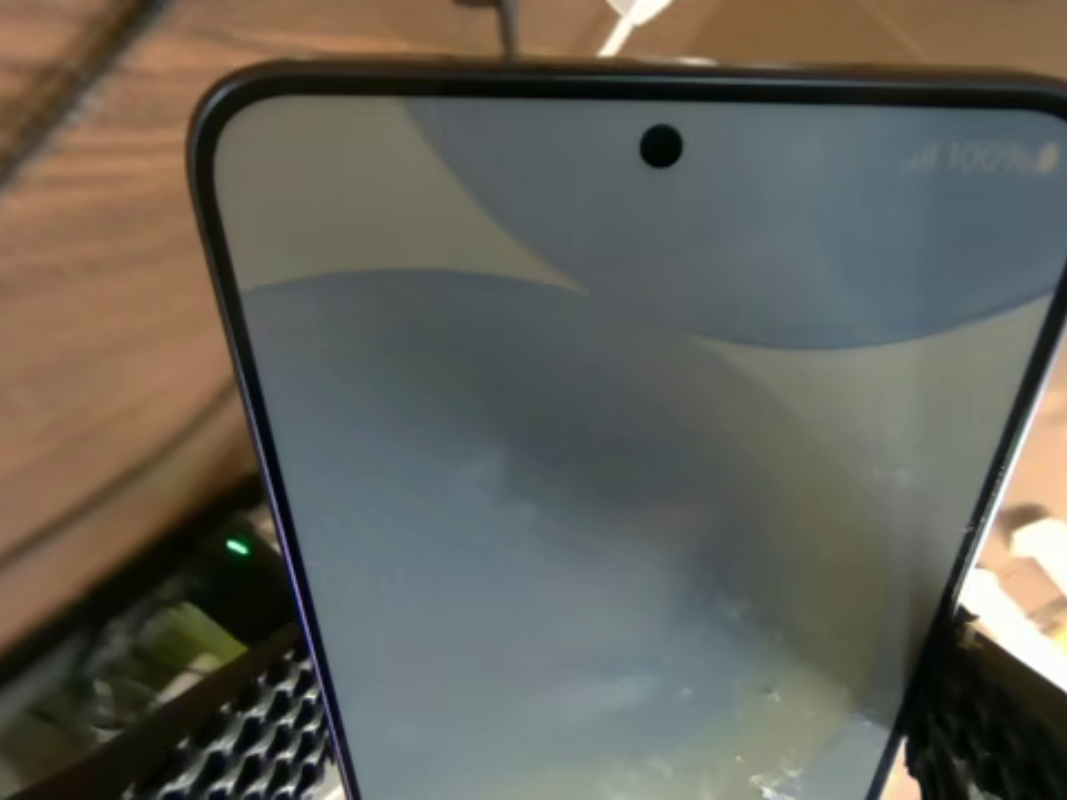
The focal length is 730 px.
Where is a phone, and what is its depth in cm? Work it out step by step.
Pixel: (645, 307)
Edge pixels: (254, 431), (1021, 431)
Span in pixels = 1021 - 254 = 767 px
Real span ≈ 7.6 cm
Distance = focal length * real span / span in pixels = 730 * 7.6 / 767 = 7.2 cm
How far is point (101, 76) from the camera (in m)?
0.161
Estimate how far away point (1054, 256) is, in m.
0.063
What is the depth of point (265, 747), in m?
0.075
